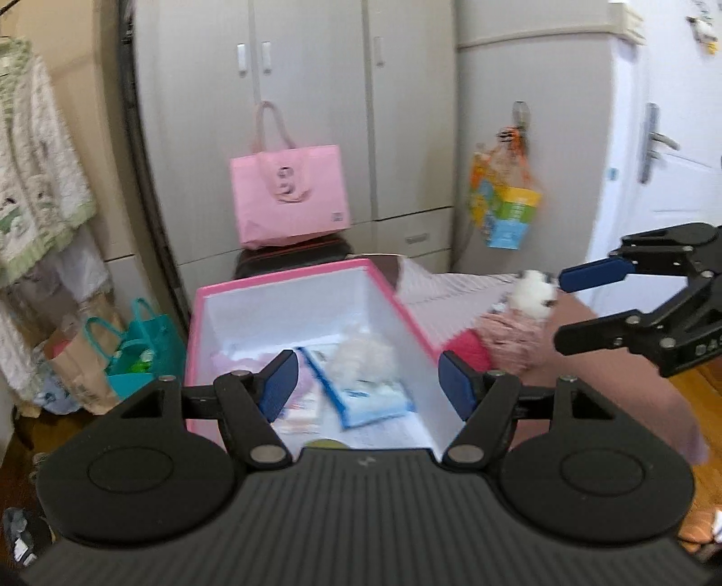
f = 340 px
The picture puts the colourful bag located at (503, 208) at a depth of 84.4 centimeters.
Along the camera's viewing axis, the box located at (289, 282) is 38.8 centimeters out.
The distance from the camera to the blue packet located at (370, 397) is 32.4 centimeters.
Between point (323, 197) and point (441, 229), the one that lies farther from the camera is point (441, 229).
